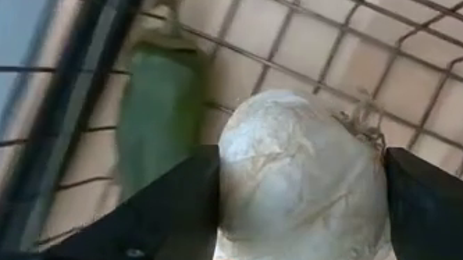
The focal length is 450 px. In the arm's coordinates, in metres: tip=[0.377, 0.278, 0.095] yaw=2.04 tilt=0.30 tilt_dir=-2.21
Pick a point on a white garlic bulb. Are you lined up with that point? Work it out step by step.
White garlic bulb: at (302, 187)
Where the gripper would land: (306, 166)
Gap right in the picture ≈ 0.000 m
Gap up in the picture ≈ 0.000 m
Picture right, in the arm's axes = (cos(yaw), sin(yaw)) = (cos(2.04), sin(2.04)) = (-0.452, 0.892)
Picture up, in the arm's axes = (-sin(yaw), cos(yaw)) = (-0.892, -0.452)
Move = gap right * picture right + gap up * picture up = 0.000 * (-0.452, 0.892) + 0.000 * (-0.892, -0.452) = (0.000, 0.000) m
Target = tip + move = (0.377, 0.278) + (0.000, 0.000) = (0.377, 0.278) m
Distance to move = sqrt(0.000^2 + 0.000^2) = 0.000 m
Lined up (within 0.02 m)? 0.000 < 0.02, so yes
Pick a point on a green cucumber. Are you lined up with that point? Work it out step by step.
Green cucumber: at (159, 113)
Where the gripper would land: (306, 166)
Gap right in the picture ≈ -0.064 m
Gap up in the picture ≈ 0.002 m
Picture right, in the arm's axes = (cos(yaw), sin(yaw)) = (cos(2.04), sin(2.04)) = (-0.452, 0.892)
Picture up, in the arm's axes = (-sin(yaw), cos(yaw)) = (-0.892, -0.452)
Move = gap right * picture right + gap up * picture up = -0.064 * (-0.452, 0.892) + 0.002 * (-0.892, -0.452) = (0.027, -0.058) m
Target = tip + move = (0.377, 0.278) + (0.027, -0.058) = (0.404, 0.220) m
Distance to move = sqrt(0.027^2 + (-0.058)^2) = 0.064 m
Lined up (within 0.02 m)? 0.064 >= 0.02, so no
